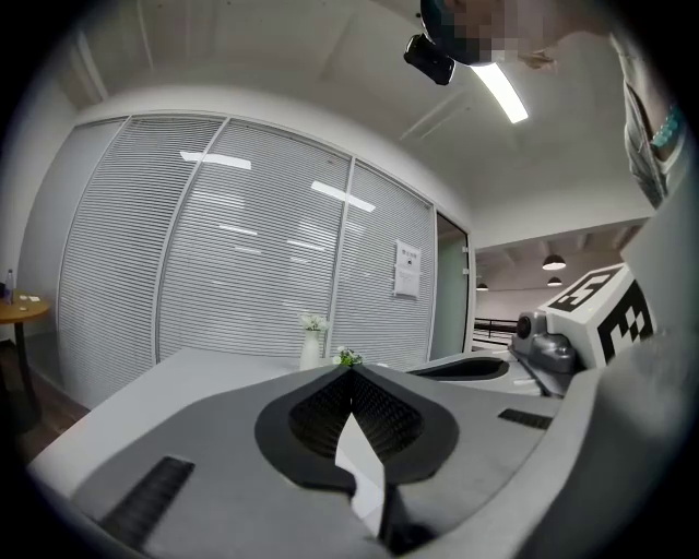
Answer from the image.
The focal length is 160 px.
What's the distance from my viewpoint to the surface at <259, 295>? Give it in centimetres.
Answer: about 92.5 centimetres
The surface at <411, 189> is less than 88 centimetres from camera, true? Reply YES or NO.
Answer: NO
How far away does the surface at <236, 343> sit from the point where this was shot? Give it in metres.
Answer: about 0.834 metres
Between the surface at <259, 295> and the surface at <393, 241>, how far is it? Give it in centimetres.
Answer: about 116.0 centimetres
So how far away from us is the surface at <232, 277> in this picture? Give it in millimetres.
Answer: about 855 millimetres
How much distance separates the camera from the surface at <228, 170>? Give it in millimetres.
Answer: about 846 millimetres
